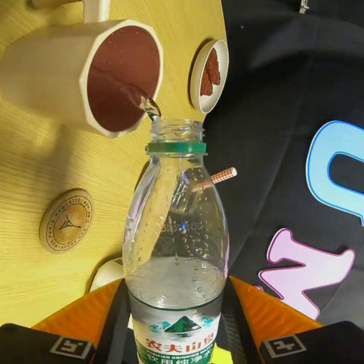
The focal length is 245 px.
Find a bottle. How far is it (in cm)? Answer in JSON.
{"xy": [176, 253], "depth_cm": 11.0}
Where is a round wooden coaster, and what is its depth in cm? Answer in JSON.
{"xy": [66, 221], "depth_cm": 26.5}
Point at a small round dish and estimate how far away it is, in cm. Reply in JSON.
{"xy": [209, 75], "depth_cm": 56.1}
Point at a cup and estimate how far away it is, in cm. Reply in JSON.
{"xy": [83, 75], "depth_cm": 9.7}
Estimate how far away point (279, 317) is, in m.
0.091
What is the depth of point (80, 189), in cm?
27.8
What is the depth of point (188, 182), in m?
0.114
